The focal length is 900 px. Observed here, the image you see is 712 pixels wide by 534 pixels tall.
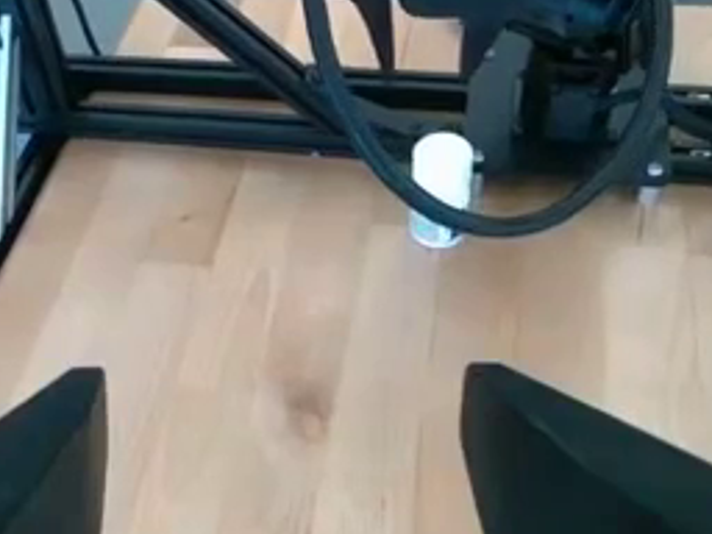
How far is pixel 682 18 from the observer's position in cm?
72.4

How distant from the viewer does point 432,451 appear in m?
0.492

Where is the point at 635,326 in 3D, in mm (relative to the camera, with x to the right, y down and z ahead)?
(156, 34, 542)

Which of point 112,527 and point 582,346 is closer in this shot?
point 112,527

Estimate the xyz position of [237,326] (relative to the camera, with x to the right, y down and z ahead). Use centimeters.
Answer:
(-7.4, 3.6, 54.6)

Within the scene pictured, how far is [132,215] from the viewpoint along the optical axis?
1.998 feet

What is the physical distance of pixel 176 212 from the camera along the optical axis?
0.610 m

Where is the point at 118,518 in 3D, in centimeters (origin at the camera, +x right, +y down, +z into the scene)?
(-12.7, 13.4, 46.6)

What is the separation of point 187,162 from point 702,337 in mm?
350

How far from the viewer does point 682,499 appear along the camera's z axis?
0.076 m

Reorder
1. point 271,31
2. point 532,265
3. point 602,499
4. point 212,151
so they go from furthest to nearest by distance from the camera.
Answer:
point 271,31 > point 212,151 > point 532,265 > point 602,499

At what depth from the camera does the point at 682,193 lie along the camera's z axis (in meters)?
0.608

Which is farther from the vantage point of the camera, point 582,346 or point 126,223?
point 126,223

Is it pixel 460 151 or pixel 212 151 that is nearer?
pixel 460 151

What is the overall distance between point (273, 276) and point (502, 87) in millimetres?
203

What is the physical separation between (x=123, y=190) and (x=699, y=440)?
39.2cm

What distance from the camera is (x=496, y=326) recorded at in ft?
1.783

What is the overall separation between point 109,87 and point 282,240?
216mm

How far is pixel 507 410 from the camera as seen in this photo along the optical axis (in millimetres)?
100

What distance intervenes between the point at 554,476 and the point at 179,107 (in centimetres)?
61.6

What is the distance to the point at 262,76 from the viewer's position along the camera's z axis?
23.71 inches

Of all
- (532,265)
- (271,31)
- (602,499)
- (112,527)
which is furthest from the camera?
(271,31)

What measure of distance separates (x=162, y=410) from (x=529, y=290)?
9.06 inches
